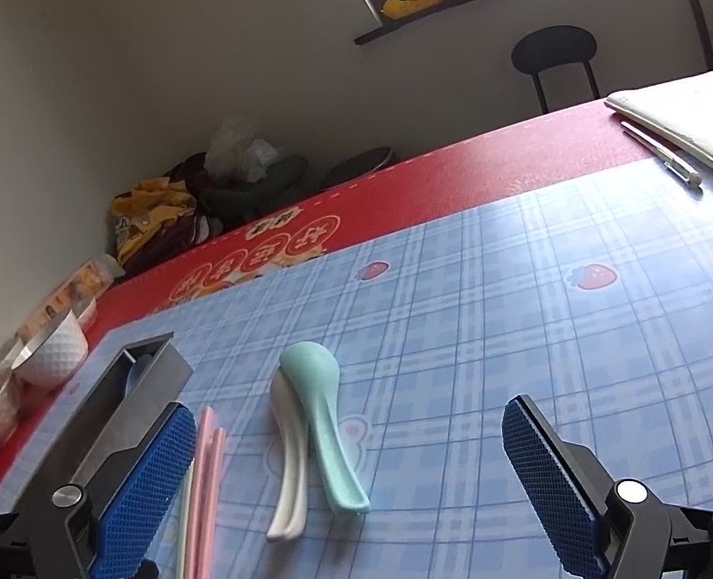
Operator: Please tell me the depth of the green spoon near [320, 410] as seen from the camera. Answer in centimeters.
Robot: 22.5 centimeters
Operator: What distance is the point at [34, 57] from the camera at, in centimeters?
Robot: 88.2 centimeters
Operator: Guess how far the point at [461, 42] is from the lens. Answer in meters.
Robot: 1.021 meters
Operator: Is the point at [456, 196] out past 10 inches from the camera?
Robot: Yes
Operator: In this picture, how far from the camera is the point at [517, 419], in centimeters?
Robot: 10.2 centimeters
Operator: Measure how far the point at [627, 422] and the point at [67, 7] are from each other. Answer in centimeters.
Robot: 177.6 centimeters
